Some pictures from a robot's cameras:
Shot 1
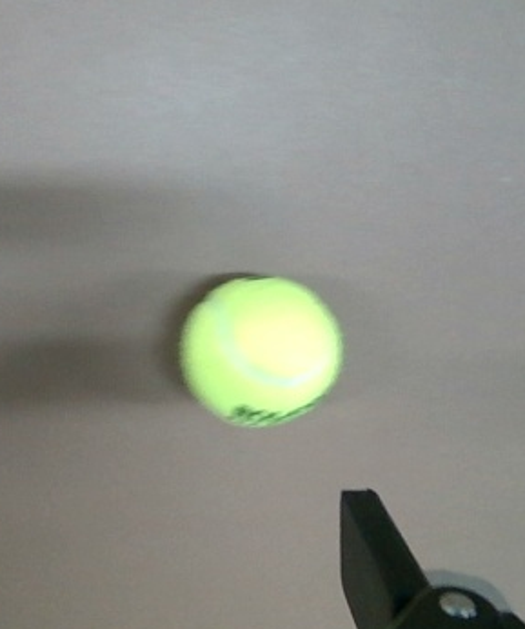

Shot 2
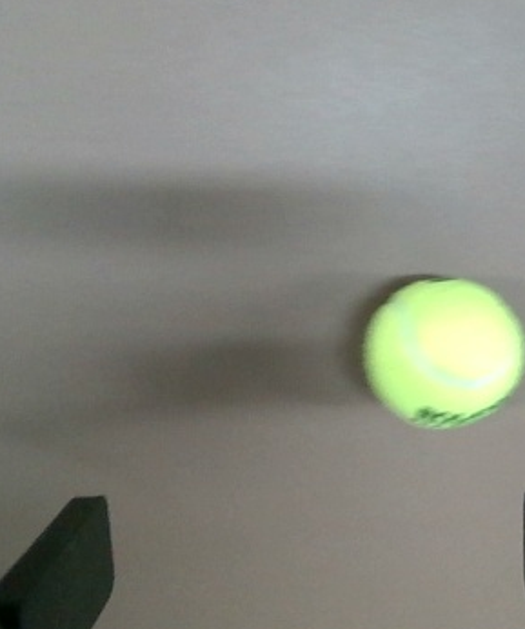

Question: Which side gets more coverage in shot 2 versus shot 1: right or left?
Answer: left

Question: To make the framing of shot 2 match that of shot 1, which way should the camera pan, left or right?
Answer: right

